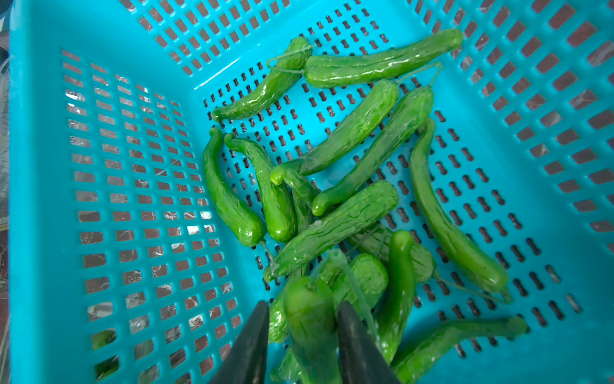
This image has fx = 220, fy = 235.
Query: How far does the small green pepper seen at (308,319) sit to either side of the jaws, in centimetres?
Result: right: 0.2 centimetres
